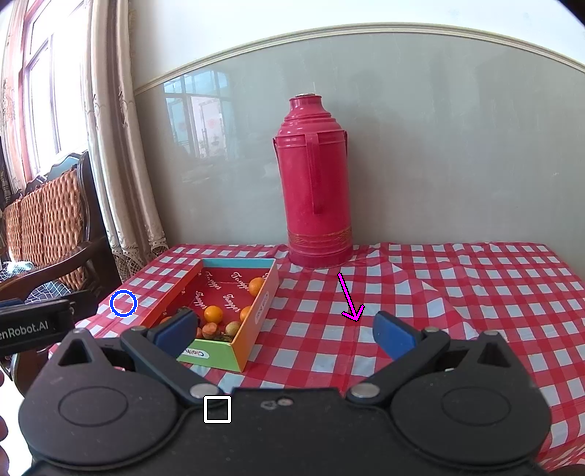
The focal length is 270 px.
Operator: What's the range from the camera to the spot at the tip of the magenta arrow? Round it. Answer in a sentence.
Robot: The camera is 42cm from the spot at the tip of the magenta arrow.
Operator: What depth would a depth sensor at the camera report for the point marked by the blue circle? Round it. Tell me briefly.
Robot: Maybe 52cm.
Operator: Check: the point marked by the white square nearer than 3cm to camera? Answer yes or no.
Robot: No.
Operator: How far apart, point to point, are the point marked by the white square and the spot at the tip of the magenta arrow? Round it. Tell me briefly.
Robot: About 40cm.
